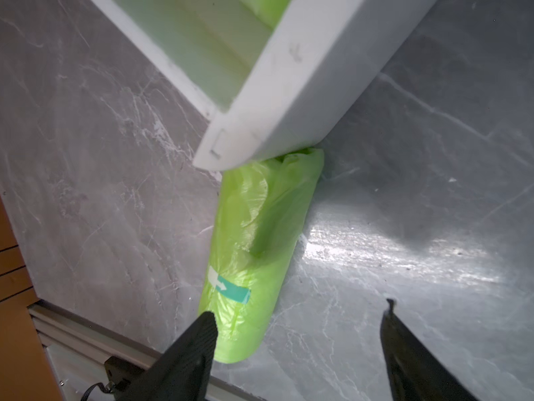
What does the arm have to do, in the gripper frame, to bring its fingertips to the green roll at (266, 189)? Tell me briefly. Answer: Move 15 millimetres left, 45 millimetres up and 30 millimetres forward.
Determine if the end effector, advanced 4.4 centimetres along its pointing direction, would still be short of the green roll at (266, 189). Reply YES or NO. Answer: NO
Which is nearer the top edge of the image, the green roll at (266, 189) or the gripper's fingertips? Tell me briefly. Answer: The green roll at (266, 189) is closer to the top edge than the gripper's fingertips.
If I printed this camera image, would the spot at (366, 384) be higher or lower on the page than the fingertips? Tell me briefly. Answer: In the camera image, the spot at (366, 384) appears lower than the fingertips.
